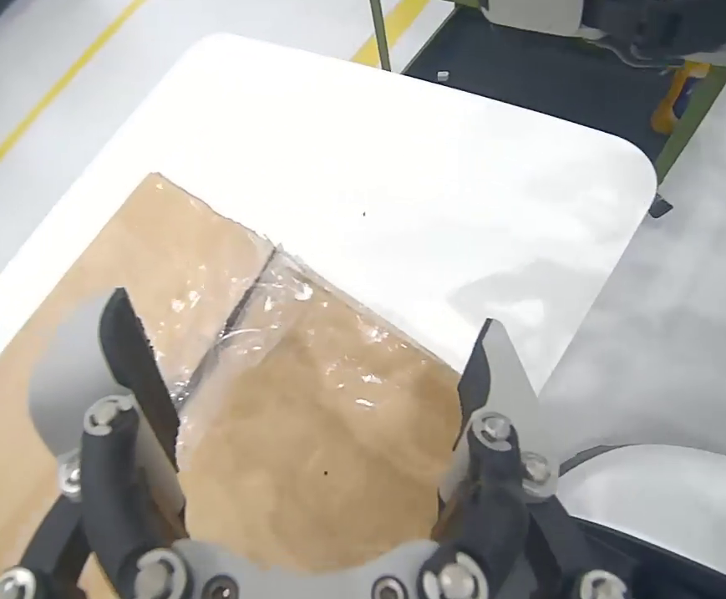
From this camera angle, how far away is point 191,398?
16.3 cm

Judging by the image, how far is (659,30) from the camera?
0.15 meters

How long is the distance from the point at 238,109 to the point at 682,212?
1024 mm

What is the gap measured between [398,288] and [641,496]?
0.44m

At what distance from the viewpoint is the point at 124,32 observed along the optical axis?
6.131 ft

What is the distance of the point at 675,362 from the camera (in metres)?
0.88

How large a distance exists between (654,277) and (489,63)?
0.67 m

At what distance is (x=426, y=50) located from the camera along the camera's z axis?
1.16m

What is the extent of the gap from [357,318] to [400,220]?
0.23m

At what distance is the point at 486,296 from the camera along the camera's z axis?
33.7cm

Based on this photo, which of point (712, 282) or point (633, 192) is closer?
point (633, 192)

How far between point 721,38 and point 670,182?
1.08 metres

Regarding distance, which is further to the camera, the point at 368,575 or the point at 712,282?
the point at 712,282

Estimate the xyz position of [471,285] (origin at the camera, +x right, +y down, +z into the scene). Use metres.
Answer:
(0.089, -0.011, 0.343)

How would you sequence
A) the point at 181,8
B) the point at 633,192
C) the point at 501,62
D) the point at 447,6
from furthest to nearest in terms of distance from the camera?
1. the point at 181,8
2. the point at 447,6
3. the point at 501,62
4. the point at 633,192

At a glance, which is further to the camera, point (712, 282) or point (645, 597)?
point (712, 282)

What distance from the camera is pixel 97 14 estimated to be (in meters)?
2.02

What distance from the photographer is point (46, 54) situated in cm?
197.2

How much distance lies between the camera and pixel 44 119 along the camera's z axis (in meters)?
1.72

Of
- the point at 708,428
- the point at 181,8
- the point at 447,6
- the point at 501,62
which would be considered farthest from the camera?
the point at 181,8

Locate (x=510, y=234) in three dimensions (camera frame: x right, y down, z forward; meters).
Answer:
(0.123, -0.054, 0.353)

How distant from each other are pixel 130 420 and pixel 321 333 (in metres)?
0.09

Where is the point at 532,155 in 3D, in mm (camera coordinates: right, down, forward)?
(150, -128, 377)
